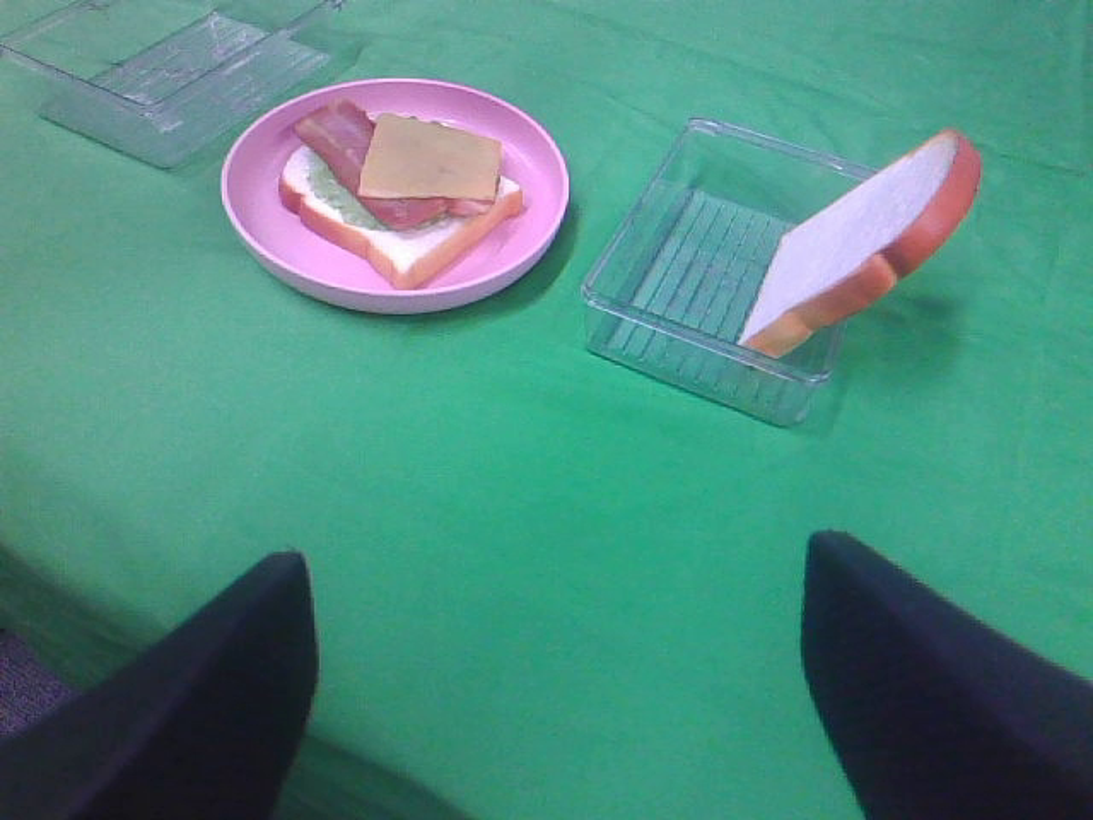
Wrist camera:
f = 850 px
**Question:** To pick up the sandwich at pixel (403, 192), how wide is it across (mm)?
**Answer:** 132 millimetres.

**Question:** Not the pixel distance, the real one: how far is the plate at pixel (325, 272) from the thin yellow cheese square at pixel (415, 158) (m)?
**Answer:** 0.09 metres.

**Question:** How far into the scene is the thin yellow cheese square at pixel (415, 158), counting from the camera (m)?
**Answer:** 0.52 metres.

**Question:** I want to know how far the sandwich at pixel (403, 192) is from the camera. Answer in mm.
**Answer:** 498 millimetres.

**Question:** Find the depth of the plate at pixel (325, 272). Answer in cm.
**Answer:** 49 centimetres.

